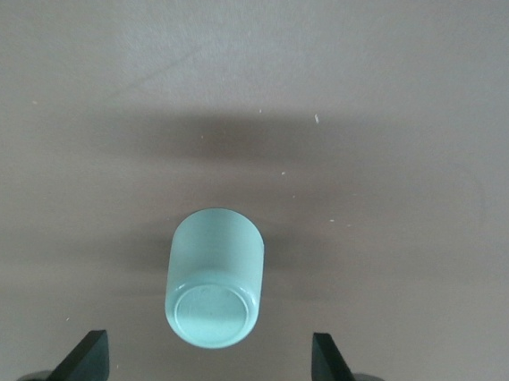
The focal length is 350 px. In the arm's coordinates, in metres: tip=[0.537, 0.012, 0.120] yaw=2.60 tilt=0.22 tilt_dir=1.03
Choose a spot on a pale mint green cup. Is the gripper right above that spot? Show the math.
Pale mint green cup: pixel (217, 249)
Where the gripper would land: (217, 299)
Offset right in the image ≈ 0.000 m
Offset up in the image ≈ 0.017 m
Image right, in the arm's axes = (cos(yaw), sin(yaw)) = (cos(2.60), sin(2.60)) = (-0.857, 0.516)
Image up, in the arm's axes = (-sin(yaw), cos(yaw)) = (-0.516, -0.857)
Move = offset right × image right + offset up × image up = 0.000 × (-0.857, 0.516) + 0.017 × (-0.516, -0.857) = (-0.009, -0.015) m
Goal = tip + move = (0.537, 0.012) + (-0.009, -0.015) = (0.528, -0.003) m
Length of the move = √((-0.009)² + (-0.015)²) = 0.017 m
Lined up (within 0.02 m)? 0.017 < 0.02, so yes
